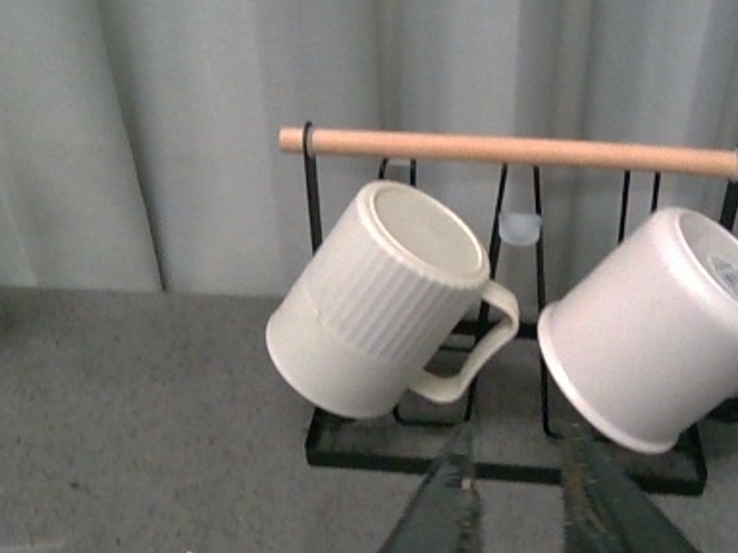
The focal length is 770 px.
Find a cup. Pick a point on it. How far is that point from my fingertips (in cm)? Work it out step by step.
Where the fingertips would meet: pixel (499, 442), depth ≈ 10.0 cm
Cup: pixel (395, 274), depth ≈ 34.7 cm
Ahead = object depth - fingertip depth = 34.7 - 10.0 = 24.7 cm
Right of the fingertips ≈ -2.7 cm
Down from the fingertips ≈ -2.0 cm
Distance = sqrt(ahead^2 + right^2 + down^2) = sqrt(24.7^2 + (-2.7)^2 + (-2.0)^2) = 24.9 cm
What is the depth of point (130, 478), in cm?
43.3
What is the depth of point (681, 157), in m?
0.39
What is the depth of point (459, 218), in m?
0.41
